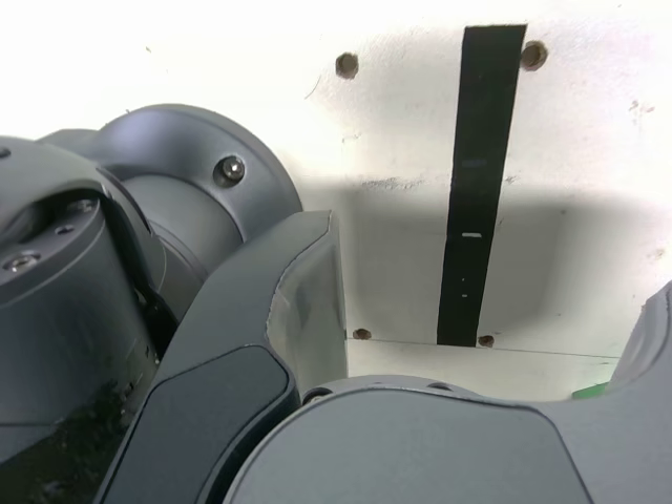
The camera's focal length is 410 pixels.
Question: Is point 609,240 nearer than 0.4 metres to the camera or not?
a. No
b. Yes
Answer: b

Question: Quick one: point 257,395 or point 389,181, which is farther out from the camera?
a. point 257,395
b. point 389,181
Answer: b

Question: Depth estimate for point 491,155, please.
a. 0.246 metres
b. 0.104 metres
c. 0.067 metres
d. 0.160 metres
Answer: d

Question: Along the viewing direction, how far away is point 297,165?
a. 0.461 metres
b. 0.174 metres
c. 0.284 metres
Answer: b

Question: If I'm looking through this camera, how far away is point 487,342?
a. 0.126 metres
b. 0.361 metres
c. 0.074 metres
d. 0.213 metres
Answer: d

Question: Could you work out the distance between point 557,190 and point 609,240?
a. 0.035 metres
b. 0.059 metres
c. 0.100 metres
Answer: a

